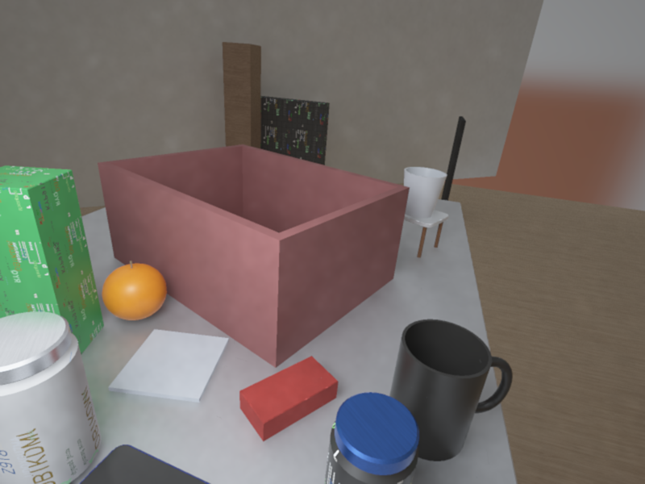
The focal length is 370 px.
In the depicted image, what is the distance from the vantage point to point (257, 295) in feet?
1.42

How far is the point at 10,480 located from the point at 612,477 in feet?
5.62

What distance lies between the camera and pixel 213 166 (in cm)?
75.7

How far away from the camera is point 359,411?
282mm

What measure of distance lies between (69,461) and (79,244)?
0.754ft

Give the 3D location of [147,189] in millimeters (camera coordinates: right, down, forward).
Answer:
(-242, -73, 520)

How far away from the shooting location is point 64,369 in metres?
0.28

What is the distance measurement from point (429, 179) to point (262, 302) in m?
0.42

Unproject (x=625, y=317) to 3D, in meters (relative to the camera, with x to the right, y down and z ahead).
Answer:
(1.793, 0.446, 2.220)

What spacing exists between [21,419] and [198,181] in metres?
0.54

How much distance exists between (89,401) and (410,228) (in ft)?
2.40

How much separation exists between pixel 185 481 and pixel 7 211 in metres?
0.29

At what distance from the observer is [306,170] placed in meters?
0.71

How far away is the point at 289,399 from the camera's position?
379 millimetres

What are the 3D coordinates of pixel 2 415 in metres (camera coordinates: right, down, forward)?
(-0.222, 0.121, 0.260)

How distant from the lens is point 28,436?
0.27 m

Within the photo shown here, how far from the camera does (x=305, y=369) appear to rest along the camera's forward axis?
418 millimetres

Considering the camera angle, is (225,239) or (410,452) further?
(225,239)

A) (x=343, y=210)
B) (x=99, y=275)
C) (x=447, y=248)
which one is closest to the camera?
(x=343, y=210)

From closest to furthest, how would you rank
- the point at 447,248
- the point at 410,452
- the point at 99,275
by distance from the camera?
1. the point at 410,452
2. the point at 99,275
3. the point at 447,248

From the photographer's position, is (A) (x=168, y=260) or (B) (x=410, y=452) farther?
(A) (x=168, y=260)

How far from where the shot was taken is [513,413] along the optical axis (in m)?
1.51

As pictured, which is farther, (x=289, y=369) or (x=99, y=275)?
(x=99, y=275)
